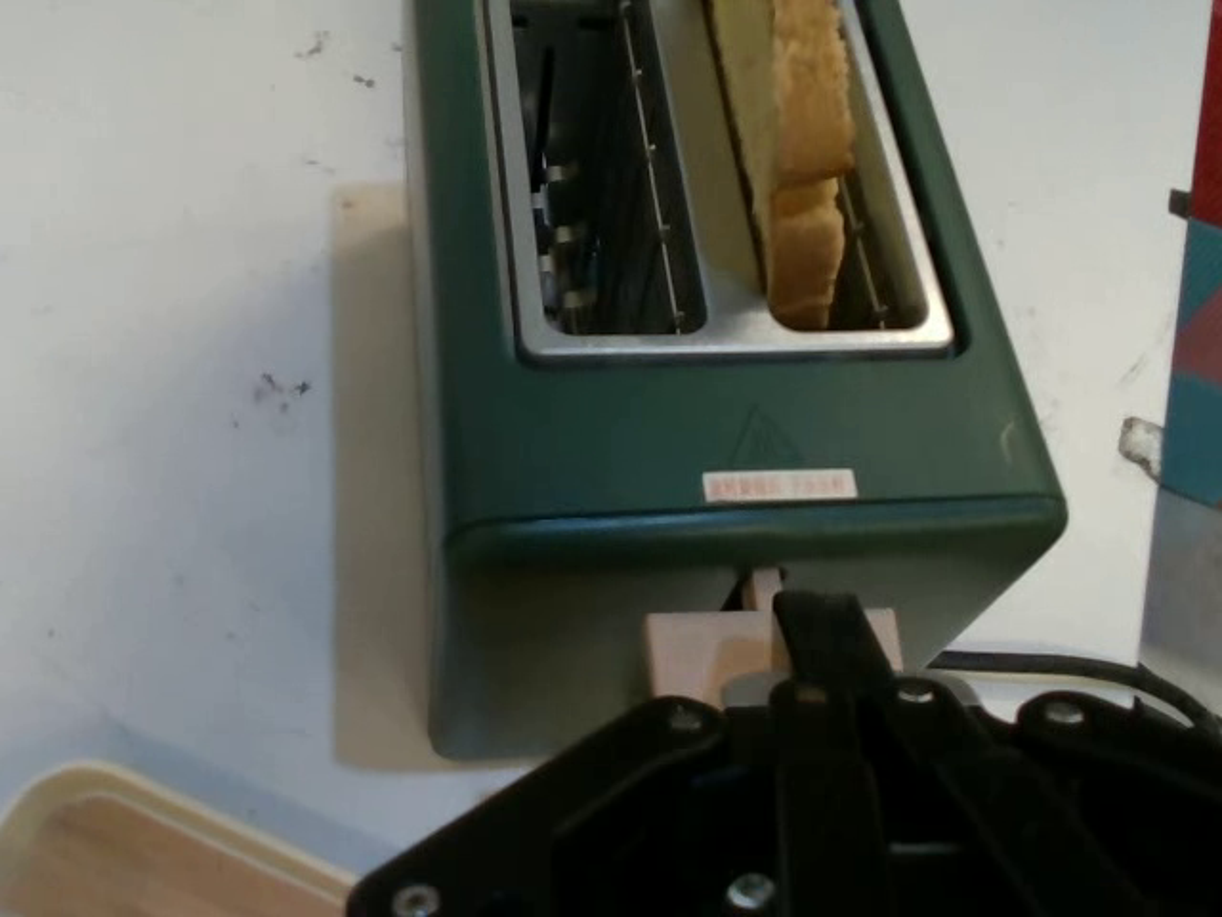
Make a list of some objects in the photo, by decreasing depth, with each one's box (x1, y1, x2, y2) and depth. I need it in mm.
1. wooden tray: [0, 764, 353, 917], 322 mm
2. green toaster: [409, 0, 1067, 758], 224 mm
3. bread slice: [710, 0, 853, 331], 215 mm

